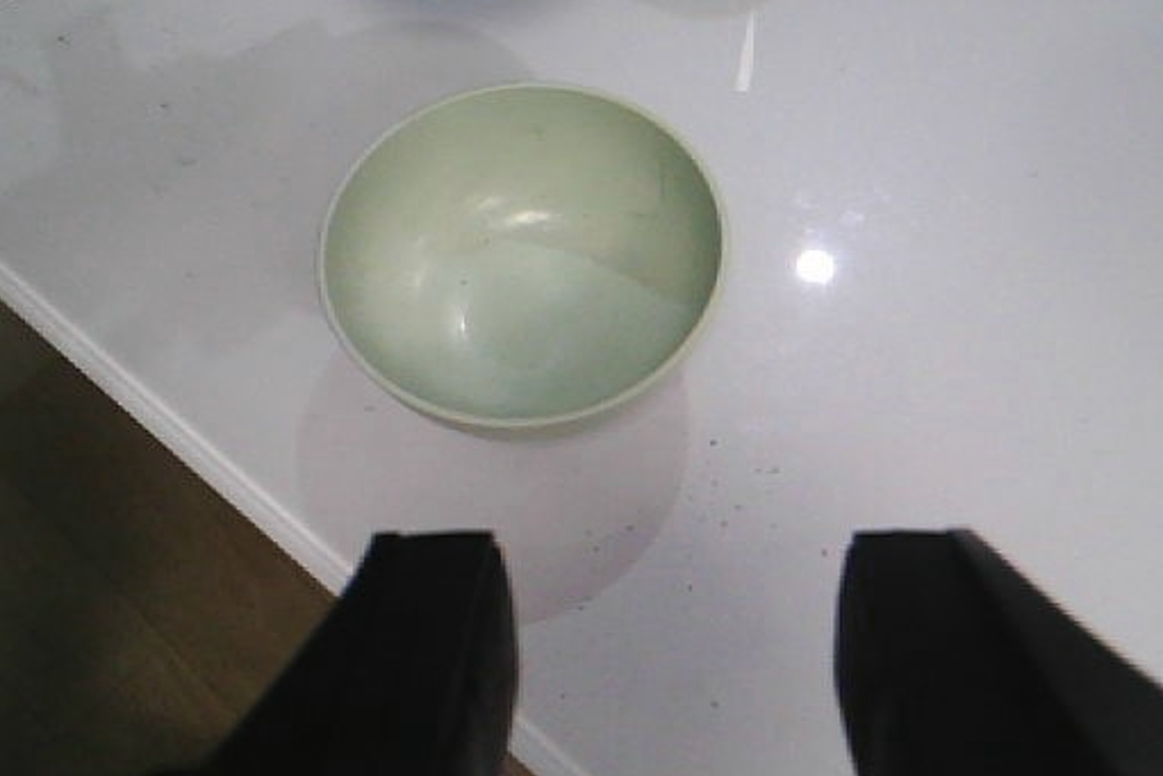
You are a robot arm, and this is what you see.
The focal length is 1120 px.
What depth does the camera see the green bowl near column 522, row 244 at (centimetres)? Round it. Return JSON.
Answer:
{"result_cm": 41}
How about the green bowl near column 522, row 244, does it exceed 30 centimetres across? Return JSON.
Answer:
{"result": false}
